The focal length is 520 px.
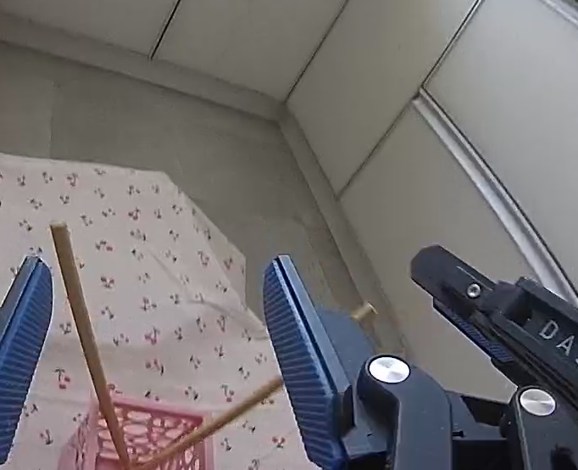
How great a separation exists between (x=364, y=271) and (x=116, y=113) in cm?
66.0

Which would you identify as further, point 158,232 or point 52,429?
point 158,232

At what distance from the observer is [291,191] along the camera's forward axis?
4.286ft

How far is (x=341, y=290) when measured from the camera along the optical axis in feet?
3.74

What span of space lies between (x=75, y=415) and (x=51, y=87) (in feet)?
2.97

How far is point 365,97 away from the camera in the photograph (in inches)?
45.85

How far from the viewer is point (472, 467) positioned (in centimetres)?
8.2

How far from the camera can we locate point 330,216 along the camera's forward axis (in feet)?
4.12

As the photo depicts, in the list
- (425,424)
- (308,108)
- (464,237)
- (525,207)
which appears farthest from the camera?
(308,108)

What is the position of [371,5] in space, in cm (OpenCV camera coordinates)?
(22.1, -53.7, 117.4)

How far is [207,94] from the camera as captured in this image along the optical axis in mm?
1337

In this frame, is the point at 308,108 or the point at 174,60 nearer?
the point at 174,60

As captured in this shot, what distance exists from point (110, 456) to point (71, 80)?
102.3 centimetres

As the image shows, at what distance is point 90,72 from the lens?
45.85 inches

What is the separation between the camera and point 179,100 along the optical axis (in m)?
1.30

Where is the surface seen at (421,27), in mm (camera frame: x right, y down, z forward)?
(301, -422, 1037)

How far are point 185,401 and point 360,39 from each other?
3.319 feet

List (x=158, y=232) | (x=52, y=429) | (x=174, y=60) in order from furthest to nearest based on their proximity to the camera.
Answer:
(x=174, y=60), (x=158, y=232), (x=52, y=429)

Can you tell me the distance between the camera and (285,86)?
4.581ft

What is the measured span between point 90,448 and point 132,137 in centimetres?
92.7

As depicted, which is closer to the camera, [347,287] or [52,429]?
[52,429]

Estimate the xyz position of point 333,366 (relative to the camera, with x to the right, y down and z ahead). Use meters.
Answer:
(0.009, 0.024, 0.094)

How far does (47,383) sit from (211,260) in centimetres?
23.3
